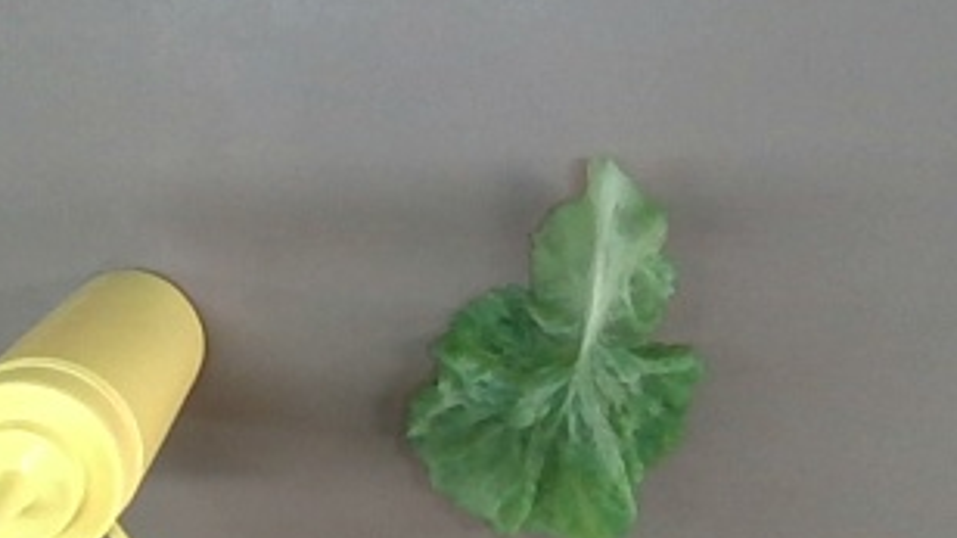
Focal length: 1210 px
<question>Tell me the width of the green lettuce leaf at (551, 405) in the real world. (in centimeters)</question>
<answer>13.8 centimeters</answer>
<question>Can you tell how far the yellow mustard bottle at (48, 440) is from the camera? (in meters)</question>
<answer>0.361 meters</answer>
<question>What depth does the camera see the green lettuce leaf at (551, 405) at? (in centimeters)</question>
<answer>51.7 centimeters</answer>
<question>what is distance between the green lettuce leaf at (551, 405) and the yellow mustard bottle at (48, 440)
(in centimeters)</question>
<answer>23.3 centimeters</answer>
